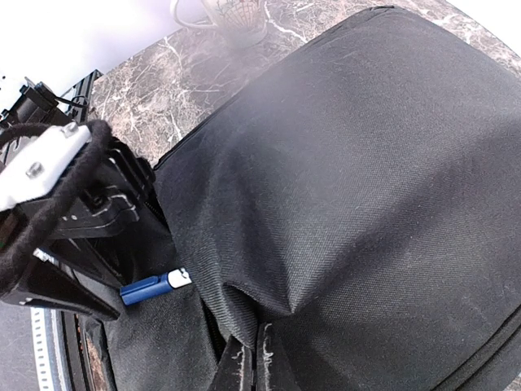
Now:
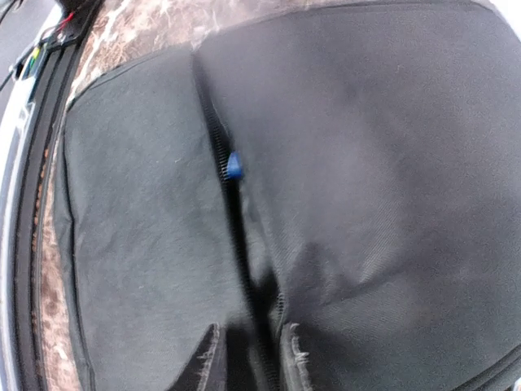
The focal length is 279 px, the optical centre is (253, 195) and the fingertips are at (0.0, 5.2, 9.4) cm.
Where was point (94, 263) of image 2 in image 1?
[124, 350]
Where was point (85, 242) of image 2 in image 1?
[114, 337]
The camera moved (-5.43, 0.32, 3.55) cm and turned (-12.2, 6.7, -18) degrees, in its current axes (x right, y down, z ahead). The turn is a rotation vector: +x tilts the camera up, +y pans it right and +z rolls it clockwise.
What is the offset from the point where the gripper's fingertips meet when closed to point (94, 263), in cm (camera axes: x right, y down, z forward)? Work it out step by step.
Same point in image 1: (124, 350)
Lens distortion: too large to triangulate
Depth by eye ≈ 13.1 cm
Right of the camera ≈ -8.5 cm
Down from the camera ≈ 3.6 cm
Offset = (right, down, depth) - fingertips = (-8.5, 3.6, 13.1) - (0.0, 5.2, 9.4) = (-8.5, -1.6, 3.7) cm
Between the fingers? no
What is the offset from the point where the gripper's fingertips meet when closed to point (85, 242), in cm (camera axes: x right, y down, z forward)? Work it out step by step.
Same point in image 1: (114, 337)
Lens distortion: too large to triangulate
Depth by eye ≈ 13.7 cm
Right of the camera ≈ -9.5 cm
Down from the camera ≈ 2.6 cm
Offset = (right, down, depth) - fingertips = (-9.5, 2.6, 13.7) - (0.0, 5.2, 9.4) = (-9.5, -2.6, 4.3) cm
Between the fingers? no
